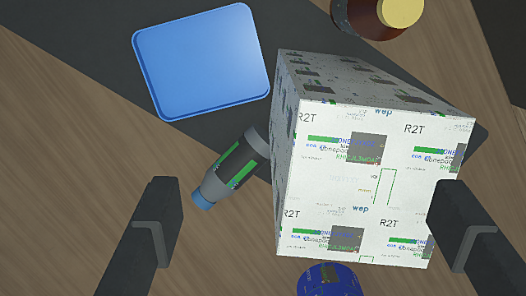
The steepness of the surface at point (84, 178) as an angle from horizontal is 0 deg.
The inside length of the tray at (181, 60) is 13.0 centimetres.
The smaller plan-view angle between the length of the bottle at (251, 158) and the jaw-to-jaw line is 46 deg.
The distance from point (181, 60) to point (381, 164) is 29.2 centimetres.
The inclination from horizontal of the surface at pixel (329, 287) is 90 deg.
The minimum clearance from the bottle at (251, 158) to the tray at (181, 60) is 2.5 centimetres.
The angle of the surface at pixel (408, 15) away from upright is 90 deg.
